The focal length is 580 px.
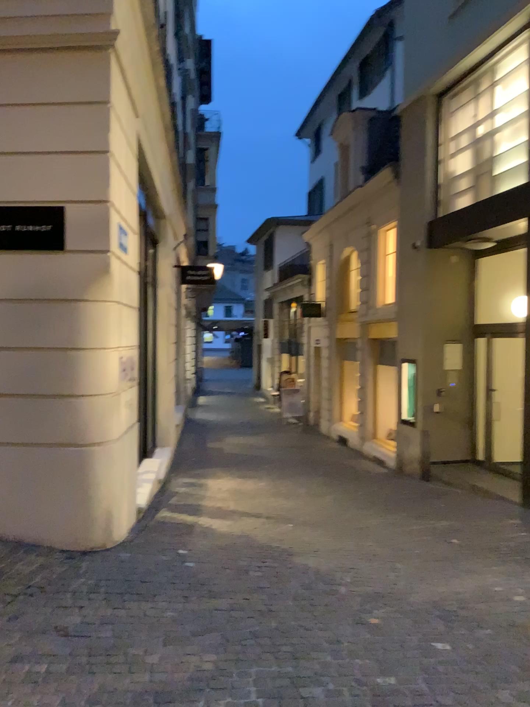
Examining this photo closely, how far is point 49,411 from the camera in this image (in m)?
4.61

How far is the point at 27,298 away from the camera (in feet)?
15.1

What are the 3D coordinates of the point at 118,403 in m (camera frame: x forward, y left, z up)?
(4.75, 1.18, -0.47)

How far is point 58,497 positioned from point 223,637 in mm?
2013

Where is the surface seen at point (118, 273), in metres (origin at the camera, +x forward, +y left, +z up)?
(4.62, 1.15, 0.57)

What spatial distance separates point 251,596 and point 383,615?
853 mm

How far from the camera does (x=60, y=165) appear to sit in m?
4.56

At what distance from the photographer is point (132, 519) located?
4.98 metres

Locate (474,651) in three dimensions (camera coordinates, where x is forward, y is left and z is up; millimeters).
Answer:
(3143, -1134, -1645)

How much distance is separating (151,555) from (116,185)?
9.34ft

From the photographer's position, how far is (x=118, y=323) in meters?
4.69

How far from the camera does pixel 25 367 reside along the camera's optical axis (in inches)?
182

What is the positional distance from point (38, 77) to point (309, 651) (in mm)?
4458

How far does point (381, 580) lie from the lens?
4.34 metres

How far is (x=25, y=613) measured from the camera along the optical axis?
133 inches

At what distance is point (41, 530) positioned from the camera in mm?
4598

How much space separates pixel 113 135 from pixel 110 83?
1.34ft
